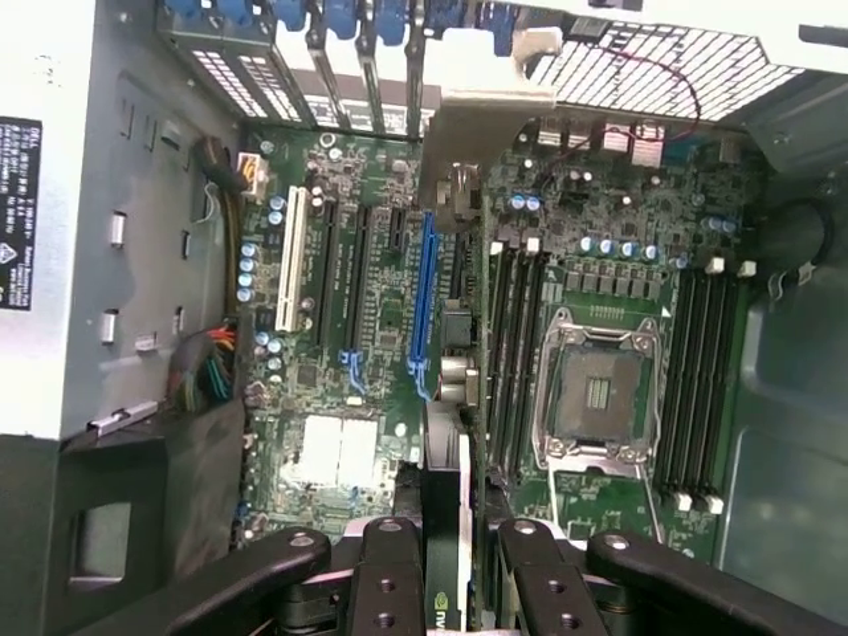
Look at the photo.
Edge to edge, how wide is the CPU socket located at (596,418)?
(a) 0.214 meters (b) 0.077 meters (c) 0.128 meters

(b)

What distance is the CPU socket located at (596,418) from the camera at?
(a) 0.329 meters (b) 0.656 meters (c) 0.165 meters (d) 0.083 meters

(a)

